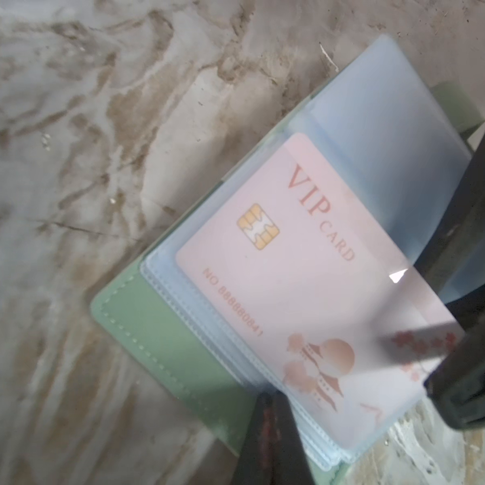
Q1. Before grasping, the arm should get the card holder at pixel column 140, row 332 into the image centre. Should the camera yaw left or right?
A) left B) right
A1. A

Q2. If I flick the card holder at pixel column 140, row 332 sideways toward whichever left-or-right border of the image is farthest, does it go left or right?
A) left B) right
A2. B

